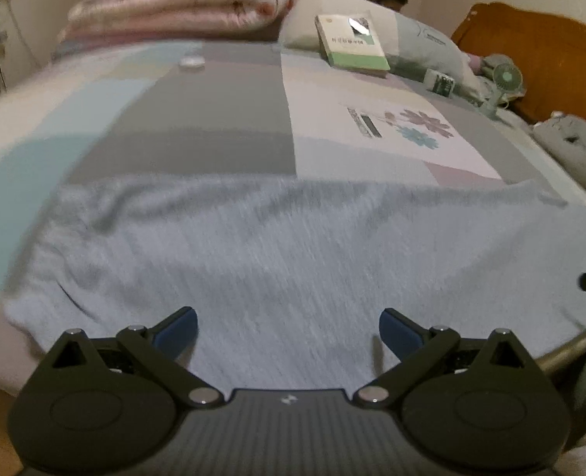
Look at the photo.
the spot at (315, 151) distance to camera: 30.4 cm
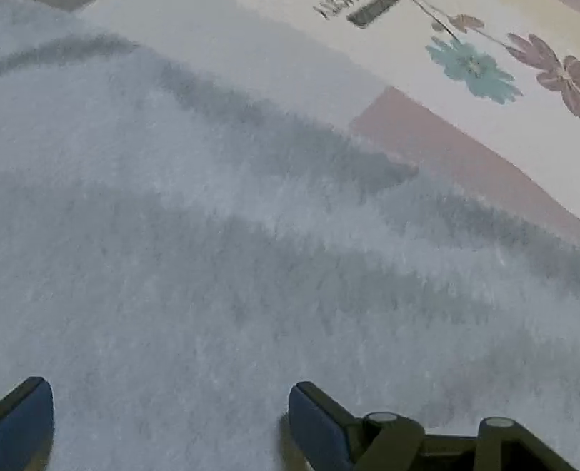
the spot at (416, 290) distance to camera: 21.0 cm
